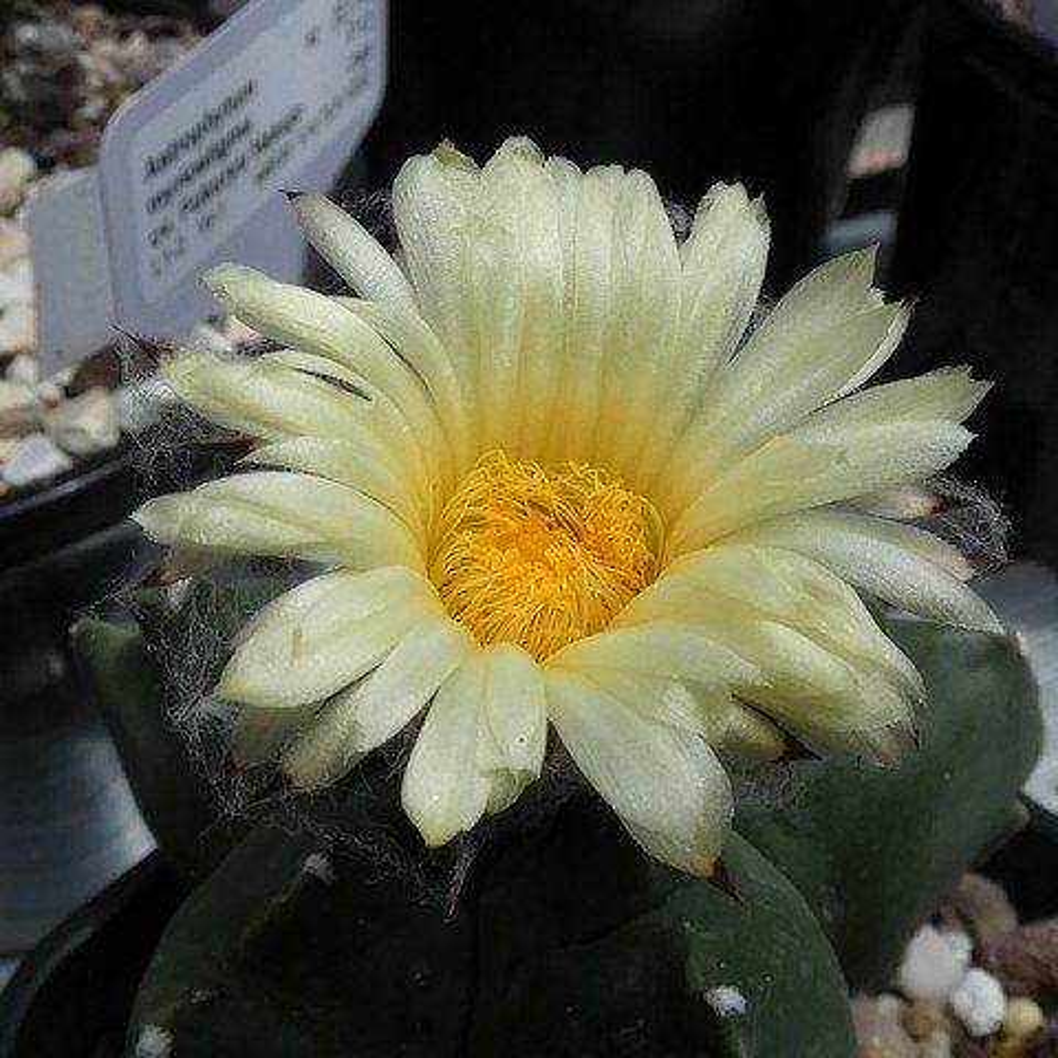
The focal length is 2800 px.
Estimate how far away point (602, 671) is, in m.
0.168
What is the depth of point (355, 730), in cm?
16.2
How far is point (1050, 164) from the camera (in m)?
0.288
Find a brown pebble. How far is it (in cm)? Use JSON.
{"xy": [984, 907], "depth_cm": 24.2}
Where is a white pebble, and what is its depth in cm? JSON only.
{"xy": [933, 964], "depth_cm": 23.6}
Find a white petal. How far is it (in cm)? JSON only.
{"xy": [488, 283], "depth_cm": 18.0}
